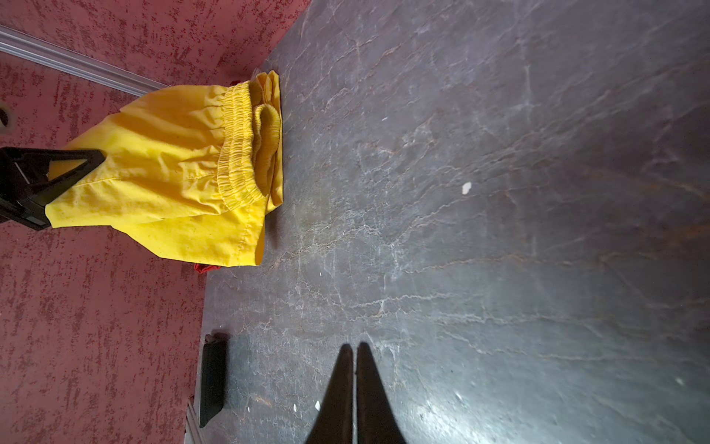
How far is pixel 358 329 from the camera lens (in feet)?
0.723

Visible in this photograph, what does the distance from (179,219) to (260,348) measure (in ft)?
0.678

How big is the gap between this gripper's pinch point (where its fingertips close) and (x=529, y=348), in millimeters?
100

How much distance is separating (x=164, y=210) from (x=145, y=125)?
11.9 cm

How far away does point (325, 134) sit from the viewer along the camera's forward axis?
29.1 centimetres

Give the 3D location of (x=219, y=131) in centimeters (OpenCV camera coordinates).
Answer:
(-19.8, -11.9, 37.5)

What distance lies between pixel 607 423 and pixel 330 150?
267 millimetres

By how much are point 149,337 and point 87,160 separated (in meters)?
0.469

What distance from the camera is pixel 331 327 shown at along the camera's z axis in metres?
0.248

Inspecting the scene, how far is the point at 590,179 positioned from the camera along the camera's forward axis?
0.384ft

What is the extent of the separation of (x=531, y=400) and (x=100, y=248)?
78.5cm

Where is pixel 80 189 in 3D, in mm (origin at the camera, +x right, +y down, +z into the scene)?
(-342, -31, 315)

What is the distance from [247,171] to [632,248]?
360mm

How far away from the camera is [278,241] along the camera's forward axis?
356 millimetres

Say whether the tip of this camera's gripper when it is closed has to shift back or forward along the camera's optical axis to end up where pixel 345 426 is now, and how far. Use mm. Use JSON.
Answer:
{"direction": "back", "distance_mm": 35}

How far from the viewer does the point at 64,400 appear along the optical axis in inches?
20.18

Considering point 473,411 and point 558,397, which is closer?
point 558,397

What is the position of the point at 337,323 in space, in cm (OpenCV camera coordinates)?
(-1.3, 9.7, 24.1)

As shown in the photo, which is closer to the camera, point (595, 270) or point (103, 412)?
point (595, 270)

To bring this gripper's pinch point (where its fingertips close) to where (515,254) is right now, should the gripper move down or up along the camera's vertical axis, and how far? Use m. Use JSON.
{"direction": "up", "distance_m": 0.031}

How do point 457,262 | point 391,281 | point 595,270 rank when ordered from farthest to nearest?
1. point 391,281
2. point 457,262
3. point 595,270

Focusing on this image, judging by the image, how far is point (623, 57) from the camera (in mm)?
113

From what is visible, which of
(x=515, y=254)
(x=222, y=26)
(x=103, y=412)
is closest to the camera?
(x=515, y=254)

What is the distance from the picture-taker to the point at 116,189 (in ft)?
1.057

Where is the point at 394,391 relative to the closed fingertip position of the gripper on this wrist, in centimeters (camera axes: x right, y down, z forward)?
(3.3, 7.2, 9.1)

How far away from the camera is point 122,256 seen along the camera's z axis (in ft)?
1.909

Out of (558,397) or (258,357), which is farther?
(258,357)
